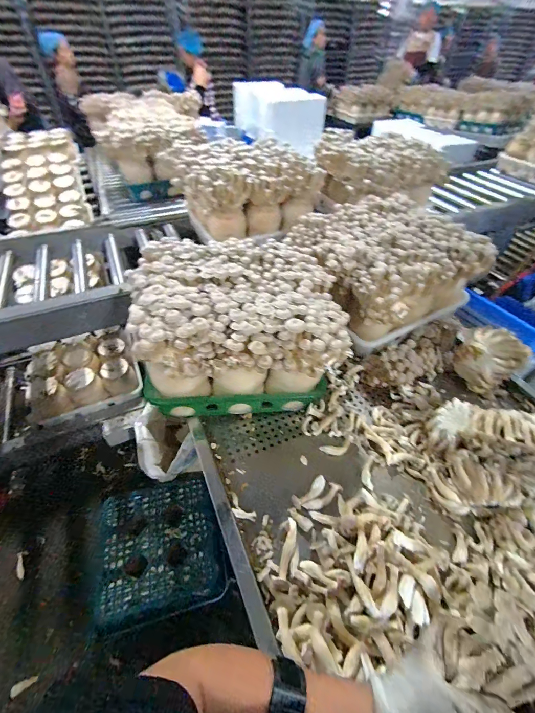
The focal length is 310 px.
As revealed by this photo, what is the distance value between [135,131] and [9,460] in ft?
5.479

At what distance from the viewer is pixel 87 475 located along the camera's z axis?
1.586 m

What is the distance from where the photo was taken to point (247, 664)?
33.2 cm

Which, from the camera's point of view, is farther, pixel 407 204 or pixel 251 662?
pixel 407 204

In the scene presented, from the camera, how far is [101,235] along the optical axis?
140.5cm

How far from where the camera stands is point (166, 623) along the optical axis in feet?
3.536

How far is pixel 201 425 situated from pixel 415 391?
0.601 m

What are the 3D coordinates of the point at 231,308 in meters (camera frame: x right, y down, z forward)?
(-0.076, -0.102, 0.654)

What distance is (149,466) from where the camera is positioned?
3.859 ft

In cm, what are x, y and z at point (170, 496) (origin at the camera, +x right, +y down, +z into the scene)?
(-40.1, 58.1, 128.6)

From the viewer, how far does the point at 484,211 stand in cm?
164.5

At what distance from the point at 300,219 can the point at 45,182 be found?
6.891 feet

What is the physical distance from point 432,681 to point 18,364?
6.595ft

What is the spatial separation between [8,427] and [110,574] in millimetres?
847

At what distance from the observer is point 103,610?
3.480 feet

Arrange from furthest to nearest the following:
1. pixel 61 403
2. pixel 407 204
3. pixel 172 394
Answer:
pixel 61 403, pixel 407 204, pixel 172 394

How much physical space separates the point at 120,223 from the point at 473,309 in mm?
1794

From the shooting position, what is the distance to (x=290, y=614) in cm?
52.9

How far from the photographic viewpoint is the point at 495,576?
57.7 centimetres

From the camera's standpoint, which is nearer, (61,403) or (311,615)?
(311,615)

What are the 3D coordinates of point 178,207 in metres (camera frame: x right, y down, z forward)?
(-0.458, -0.765, 1.593)

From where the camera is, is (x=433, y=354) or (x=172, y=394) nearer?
(x=172, y=394)

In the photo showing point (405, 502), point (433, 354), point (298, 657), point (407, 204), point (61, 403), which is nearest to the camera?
point (298, 657)
